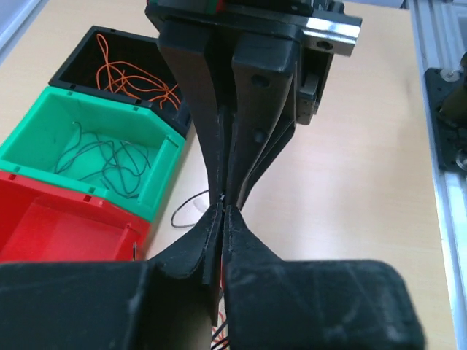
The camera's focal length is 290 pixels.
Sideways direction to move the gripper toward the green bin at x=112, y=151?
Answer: Left
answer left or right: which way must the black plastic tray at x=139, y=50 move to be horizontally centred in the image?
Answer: Right
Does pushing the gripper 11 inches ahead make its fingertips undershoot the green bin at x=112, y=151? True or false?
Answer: False
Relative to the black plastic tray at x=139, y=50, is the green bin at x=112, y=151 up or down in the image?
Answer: Down
